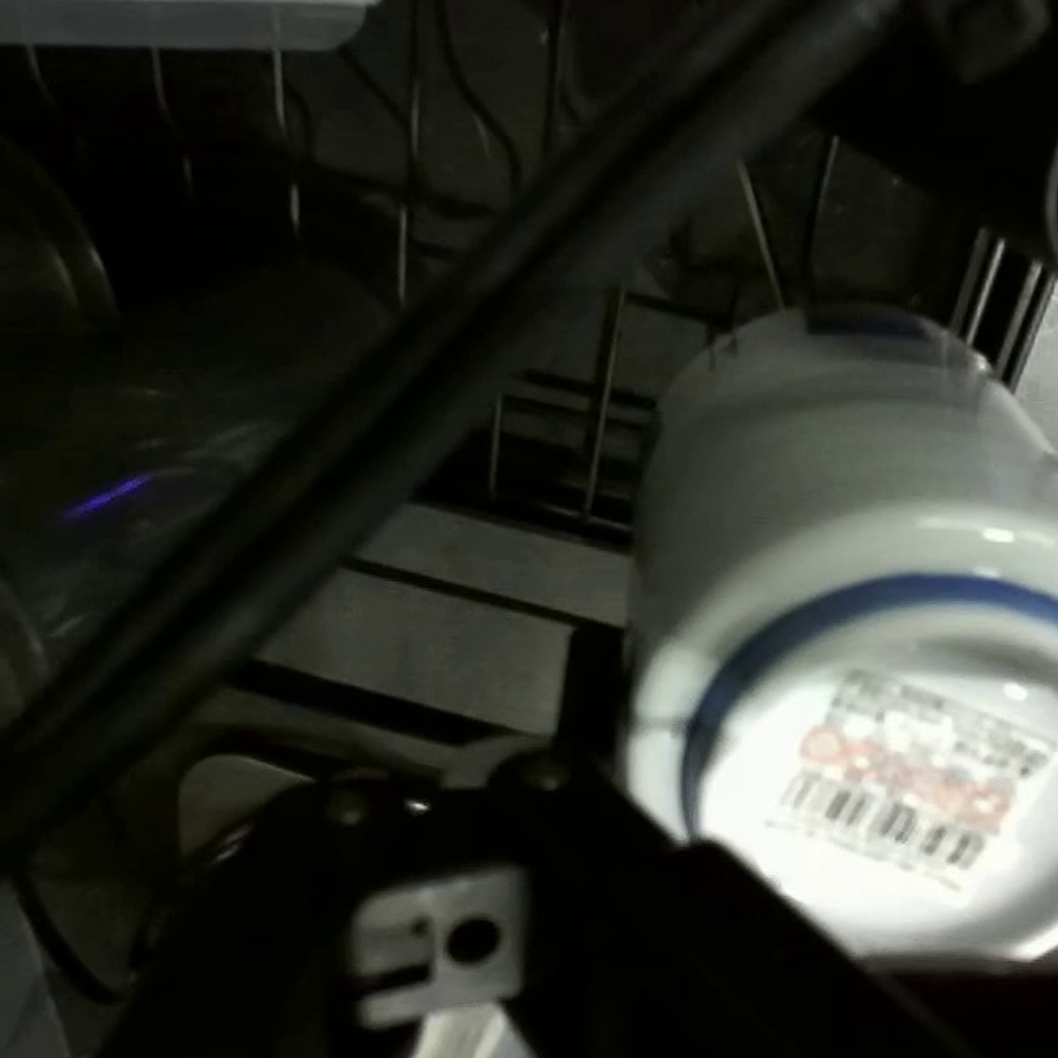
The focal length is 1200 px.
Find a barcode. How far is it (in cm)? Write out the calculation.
Pixel: (883, 824)
Edges: (786, 792), (978, 856)
Apparent span = √((978 - 786)² + (856 - 792)²) = 202 px
Actual span ≈ 2.6 cm
Distance = focal length · actual span / apparent span = 1200 · 2.6 / 202 = 15.4 cm
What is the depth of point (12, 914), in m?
0.548
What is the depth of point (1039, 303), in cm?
27.9
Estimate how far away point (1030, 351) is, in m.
0.299
